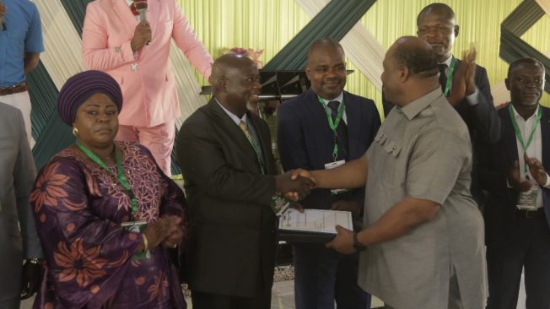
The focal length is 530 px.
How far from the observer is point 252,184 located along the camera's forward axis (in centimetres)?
227

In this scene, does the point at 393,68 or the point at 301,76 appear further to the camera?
the point at 301,76

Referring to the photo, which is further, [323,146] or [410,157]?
[323,146]

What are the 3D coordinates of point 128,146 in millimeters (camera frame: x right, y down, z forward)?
(-611, -33, 2215)

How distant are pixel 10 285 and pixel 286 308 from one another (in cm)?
199

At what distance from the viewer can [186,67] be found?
6.25 m

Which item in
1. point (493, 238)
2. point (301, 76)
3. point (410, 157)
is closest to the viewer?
point (410, 157)

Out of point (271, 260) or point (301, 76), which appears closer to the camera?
point (271, 260)

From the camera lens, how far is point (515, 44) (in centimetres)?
842

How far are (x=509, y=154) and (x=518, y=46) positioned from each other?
6.18 m

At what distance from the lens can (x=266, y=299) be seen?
8.24 ft

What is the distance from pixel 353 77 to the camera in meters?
7.52

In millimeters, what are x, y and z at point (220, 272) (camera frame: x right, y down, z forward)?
(-238, 515, 2321)

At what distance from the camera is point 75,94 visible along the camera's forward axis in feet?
6.60

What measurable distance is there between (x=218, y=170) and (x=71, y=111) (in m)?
0.63

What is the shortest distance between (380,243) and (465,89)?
99cm

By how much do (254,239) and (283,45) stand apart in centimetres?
490

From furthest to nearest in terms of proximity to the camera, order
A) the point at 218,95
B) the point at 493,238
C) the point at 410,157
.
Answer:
the point at 493,238 → the point at 218,95 → the point at 410,157

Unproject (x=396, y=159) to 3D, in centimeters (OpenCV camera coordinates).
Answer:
(48, 2, 209)

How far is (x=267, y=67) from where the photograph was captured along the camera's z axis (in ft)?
22.5

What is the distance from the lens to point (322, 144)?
2722 millimetres

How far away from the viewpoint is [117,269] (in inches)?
77.0

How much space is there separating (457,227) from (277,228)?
0.74 metres
